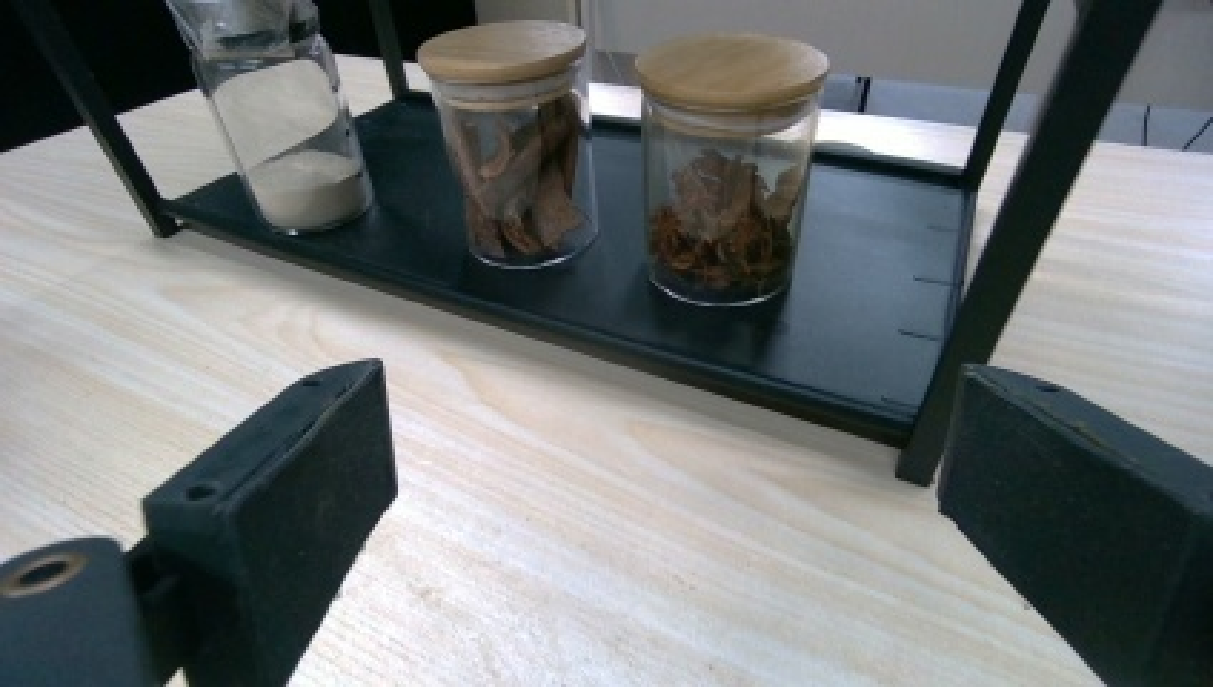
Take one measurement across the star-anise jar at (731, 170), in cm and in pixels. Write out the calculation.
Real size: about 6.0 cm
Endpoints: (645, 170), (808, 170)
Size in the image = 808 - 645 = 163 px
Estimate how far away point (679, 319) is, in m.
0.249
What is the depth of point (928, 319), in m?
0.239
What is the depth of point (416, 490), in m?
0.201
